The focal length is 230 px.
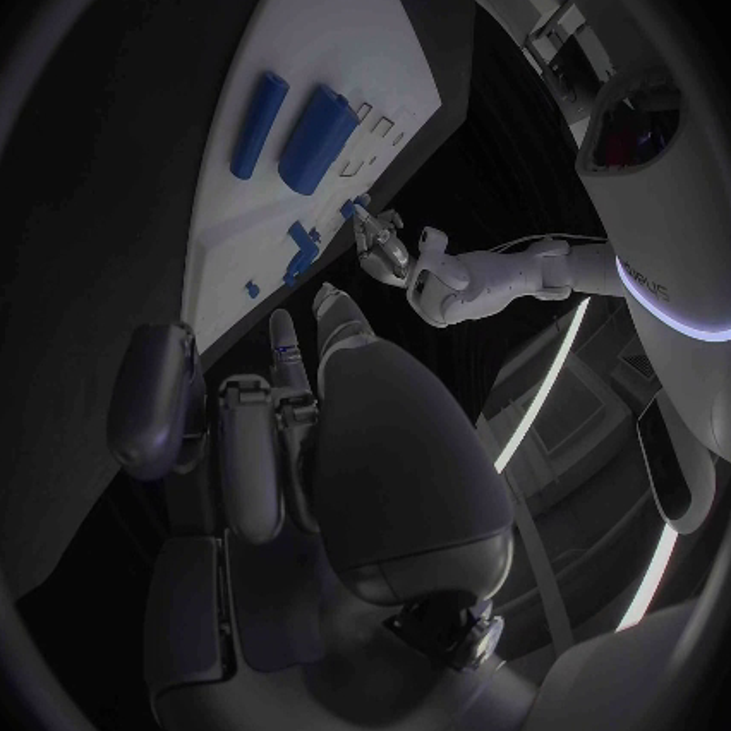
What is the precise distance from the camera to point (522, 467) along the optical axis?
2.157 metres

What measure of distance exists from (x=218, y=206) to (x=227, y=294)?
102 millimetres

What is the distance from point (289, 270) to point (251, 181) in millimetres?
251

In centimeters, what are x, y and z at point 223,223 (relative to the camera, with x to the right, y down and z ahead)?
(-9.8, -8.1, 13.2)

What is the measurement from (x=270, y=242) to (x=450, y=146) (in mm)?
1316

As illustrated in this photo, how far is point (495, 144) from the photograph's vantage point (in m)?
1.007

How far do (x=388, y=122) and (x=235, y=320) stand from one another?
11.56 inches

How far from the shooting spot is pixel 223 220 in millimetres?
130

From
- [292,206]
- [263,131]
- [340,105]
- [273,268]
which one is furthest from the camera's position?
[273,268]

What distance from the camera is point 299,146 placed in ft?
0.382

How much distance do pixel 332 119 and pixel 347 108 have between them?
1.5 centimetres

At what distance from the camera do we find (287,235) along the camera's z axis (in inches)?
9.20

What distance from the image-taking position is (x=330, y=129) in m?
0.110

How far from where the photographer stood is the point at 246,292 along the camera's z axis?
0.843 feet

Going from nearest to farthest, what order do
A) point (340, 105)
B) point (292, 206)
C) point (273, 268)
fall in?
point (340, 105)
point (292, 206)
point (273, 268)

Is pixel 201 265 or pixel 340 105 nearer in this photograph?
pixel 340 105

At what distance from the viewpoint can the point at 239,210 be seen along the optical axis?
13.7 centimetres

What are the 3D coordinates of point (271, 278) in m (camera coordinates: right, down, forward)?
(-0.141, -0.107, 0.325)

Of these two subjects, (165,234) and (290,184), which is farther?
(290,184)

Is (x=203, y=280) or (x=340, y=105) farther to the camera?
(x=203, y=280)

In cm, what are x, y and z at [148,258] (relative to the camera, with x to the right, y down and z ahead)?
(-12.4, -5.0, 9.0)

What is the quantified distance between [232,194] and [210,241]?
2.9cm

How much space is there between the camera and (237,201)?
0.129m
